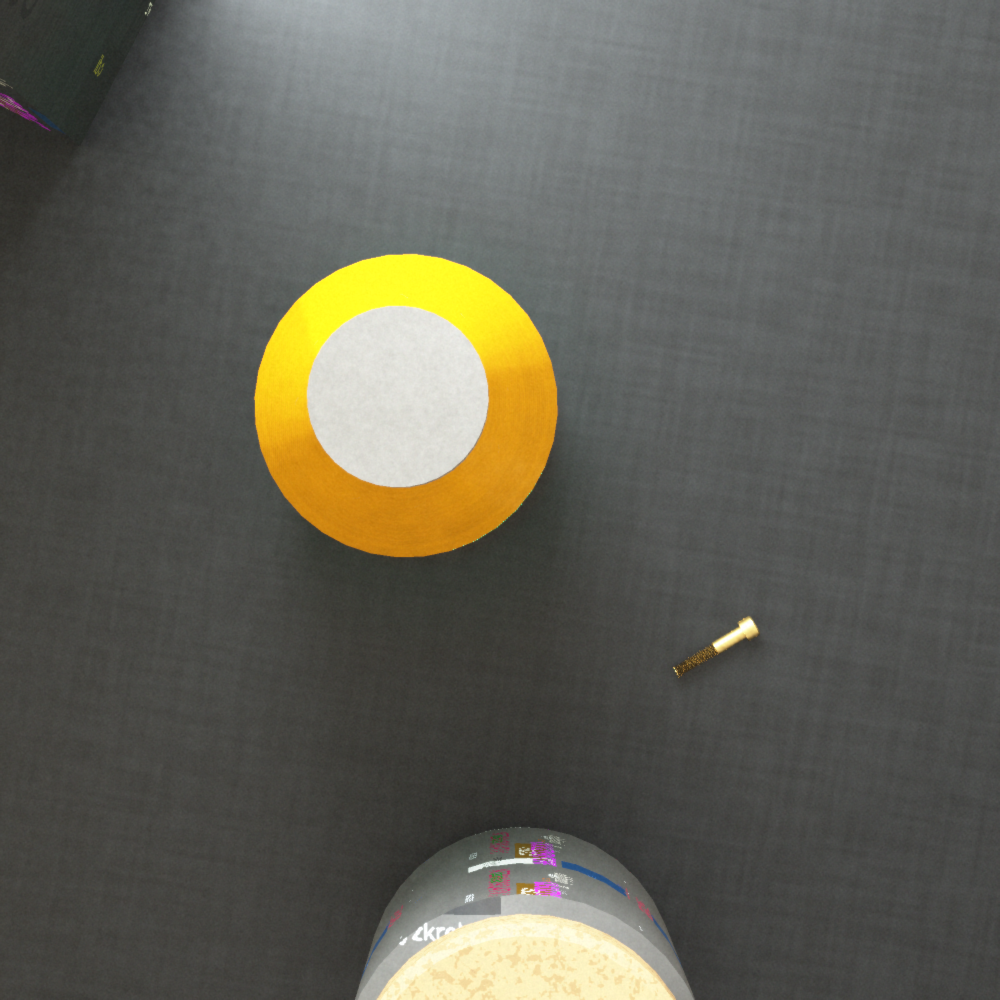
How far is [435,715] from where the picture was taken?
26.58 inches

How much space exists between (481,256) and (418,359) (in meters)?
0.15

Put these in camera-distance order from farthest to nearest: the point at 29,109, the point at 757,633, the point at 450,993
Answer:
the point at 757,633
the point at 29,109
the point at 450,993

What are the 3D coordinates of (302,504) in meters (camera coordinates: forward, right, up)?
(0.567, -0.035, -0.001)

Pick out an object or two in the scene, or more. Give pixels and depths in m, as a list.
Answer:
- bolt (720, 645): 0.671 m

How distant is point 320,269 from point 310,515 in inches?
4.69

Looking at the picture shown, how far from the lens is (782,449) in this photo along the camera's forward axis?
2.215 ft

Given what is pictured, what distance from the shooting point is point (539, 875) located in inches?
22.89

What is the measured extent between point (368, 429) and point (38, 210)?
0.18 metres

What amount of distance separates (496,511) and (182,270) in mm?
138

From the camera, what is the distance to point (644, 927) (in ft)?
1.87

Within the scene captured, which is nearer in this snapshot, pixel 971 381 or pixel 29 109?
pixel 29 109

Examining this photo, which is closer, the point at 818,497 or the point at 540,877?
the point at 540,877

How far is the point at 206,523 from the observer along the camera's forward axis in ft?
2.21

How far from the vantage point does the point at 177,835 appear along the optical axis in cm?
67.5

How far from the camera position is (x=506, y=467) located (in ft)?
1.83

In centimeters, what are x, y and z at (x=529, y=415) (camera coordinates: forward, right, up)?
(56.0, 0.5, 1.5)

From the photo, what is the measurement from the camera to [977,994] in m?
0.68
